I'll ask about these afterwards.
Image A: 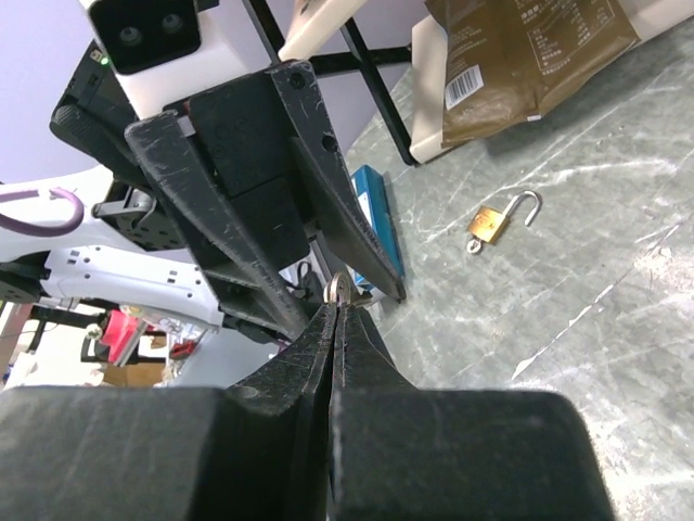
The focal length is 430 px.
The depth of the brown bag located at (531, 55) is 43 centimetres.
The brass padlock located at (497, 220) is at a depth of 43 centimetres.
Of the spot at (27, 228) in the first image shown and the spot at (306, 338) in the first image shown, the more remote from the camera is the spot at (27, 228) in the first image shown.
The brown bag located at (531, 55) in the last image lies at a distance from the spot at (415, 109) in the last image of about 19 centimetres.
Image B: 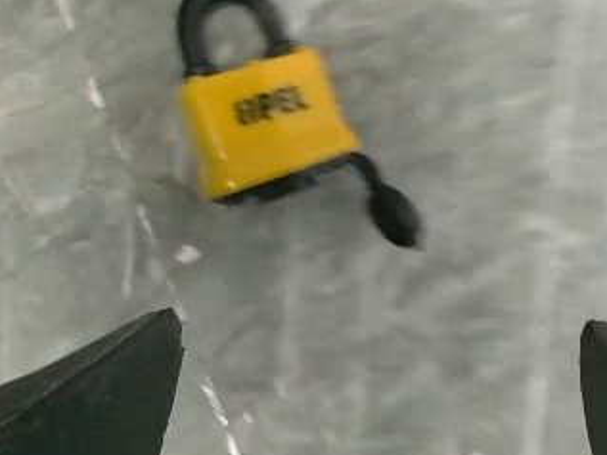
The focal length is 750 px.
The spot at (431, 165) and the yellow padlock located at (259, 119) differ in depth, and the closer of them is the yellow padlock located at (259, 119).
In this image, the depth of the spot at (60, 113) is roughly 24 centimetres.
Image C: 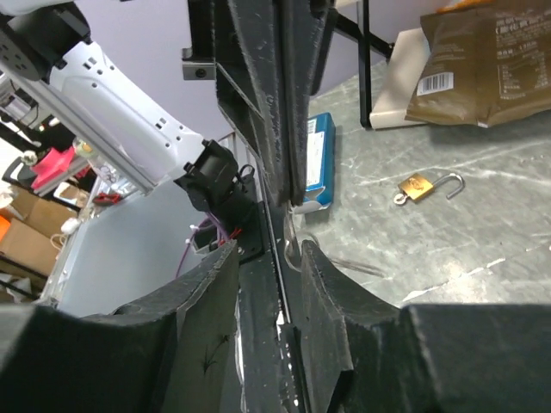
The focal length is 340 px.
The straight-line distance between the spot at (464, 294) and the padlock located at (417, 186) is 16 centimetres.
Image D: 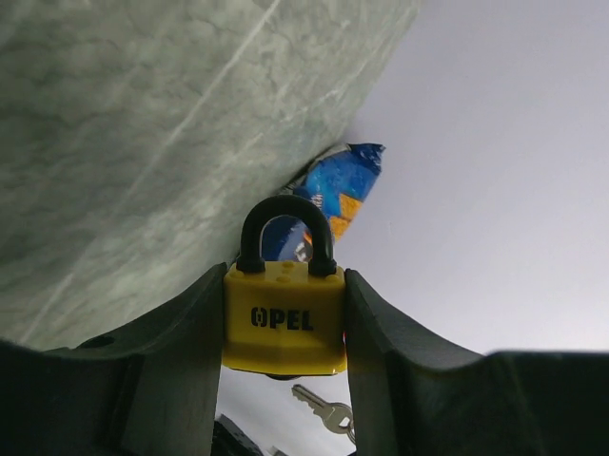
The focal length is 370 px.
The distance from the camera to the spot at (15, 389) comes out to 4 centimetres.
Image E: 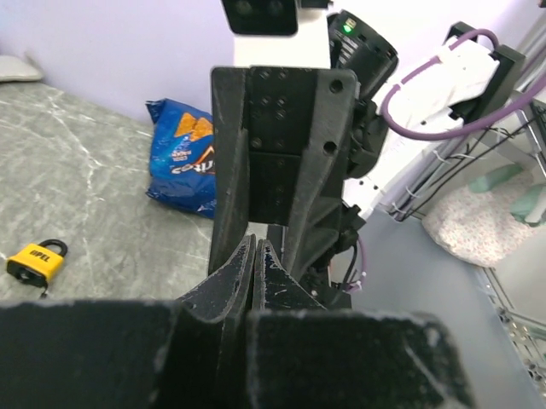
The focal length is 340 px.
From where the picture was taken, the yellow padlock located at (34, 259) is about 39 centimetres away.
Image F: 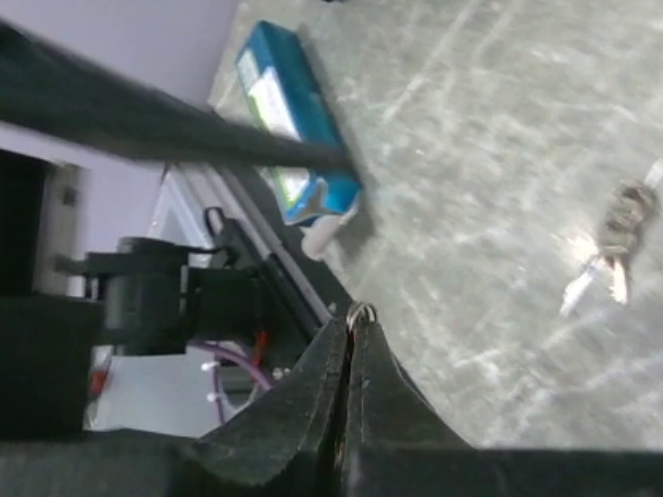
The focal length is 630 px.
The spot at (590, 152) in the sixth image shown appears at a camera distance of 30 centimetres.
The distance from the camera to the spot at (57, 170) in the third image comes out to 124 centimetres.
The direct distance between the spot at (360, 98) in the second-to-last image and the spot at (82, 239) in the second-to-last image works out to 41 centimetres.
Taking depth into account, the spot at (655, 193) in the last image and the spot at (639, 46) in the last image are 7 centimetres apart.
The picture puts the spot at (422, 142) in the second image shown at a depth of 27 centimetres.
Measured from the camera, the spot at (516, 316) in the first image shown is 39 centimetres away.
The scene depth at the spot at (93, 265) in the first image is 47 centimetres.
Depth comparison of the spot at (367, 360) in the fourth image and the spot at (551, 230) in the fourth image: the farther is the spot at (551, 230) in the fourth image.
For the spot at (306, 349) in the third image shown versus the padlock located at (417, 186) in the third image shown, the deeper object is the padlock located at (417, 186) in the third image shown.
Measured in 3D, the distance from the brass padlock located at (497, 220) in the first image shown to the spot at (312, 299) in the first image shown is 31 centimetres.
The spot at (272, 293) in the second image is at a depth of 26 centimetres.
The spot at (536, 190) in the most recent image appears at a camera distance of 33 centimetres.
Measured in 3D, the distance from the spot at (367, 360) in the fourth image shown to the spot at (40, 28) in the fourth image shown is 10 centimetres.
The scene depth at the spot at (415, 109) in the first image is 59 centimetres.
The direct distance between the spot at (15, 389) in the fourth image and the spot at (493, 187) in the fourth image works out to 62 centimetres.
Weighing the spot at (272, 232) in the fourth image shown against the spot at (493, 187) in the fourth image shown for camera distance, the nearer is the spot at (272, 232) in the fourth image shown.
